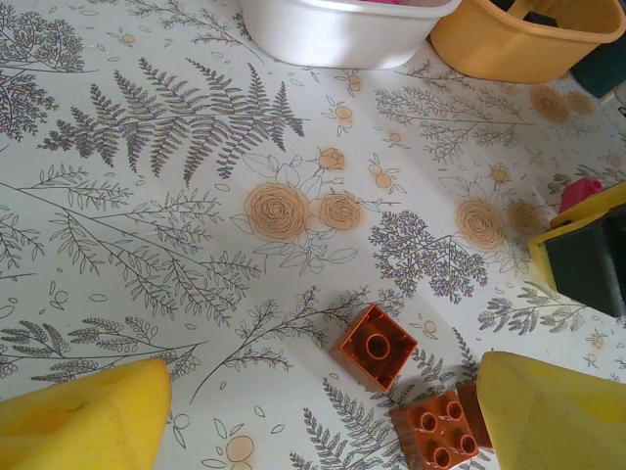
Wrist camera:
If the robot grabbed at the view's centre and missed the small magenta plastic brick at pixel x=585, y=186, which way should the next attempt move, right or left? right
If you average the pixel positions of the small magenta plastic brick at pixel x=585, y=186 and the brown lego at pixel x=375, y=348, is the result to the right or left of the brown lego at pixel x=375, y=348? right
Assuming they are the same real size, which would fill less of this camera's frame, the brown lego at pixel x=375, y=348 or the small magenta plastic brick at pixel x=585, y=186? the small magenta plastic brick
